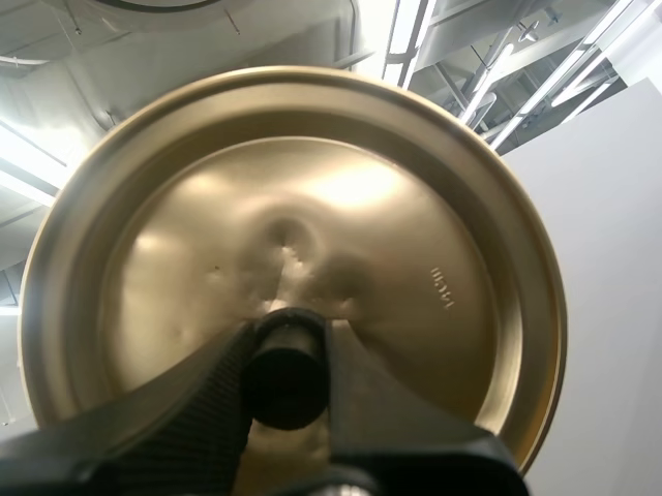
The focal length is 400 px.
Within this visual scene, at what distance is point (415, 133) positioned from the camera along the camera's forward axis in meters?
0.144

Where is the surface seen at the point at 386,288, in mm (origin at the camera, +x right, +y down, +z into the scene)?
(18, 16, 150)

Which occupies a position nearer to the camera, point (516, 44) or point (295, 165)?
point (295, 165)

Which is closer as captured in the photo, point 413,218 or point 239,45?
point 413,218

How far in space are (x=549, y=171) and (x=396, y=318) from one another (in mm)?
603

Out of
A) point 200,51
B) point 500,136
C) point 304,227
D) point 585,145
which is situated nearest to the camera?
point 304,227

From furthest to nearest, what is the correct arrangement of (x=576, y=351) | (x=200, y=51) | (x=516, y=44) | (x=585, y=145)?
(x=516, y=44) > (x=200, y=51) > (x=585, y=145) > (x=576, y=351)

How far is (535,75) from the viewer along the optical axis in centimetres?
476.3

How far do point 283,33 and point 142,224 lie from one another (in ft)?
7.230

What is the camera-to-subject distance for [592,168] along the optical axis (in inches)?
25.32

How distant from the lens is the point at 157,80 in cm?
198.9

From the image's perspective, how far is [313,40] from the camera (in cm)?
217.5

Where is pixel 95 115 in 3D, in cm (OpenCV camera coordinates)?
(-122.5, -66.7, 201.0)

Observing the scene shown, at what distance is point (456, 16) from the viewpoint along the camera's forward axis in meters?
2.566

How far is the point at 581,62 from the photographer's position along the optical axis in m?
4.073

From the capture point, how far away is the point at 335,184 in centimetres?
15.1

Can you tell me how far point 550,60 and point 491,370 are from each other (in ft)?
18.116

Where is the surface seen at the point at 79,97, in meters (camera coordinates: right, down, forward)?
(-1.243, -0.718, 1.908)

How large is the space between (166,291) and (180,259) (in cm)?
1.3

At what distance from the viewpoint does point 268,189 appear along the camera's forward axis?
15.0 centimetres

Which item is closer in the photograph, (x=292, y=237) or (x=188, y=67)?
(x=292, y=237)

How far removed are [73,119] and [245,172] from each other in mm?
2308

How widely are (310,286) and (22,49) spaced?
2.180 m
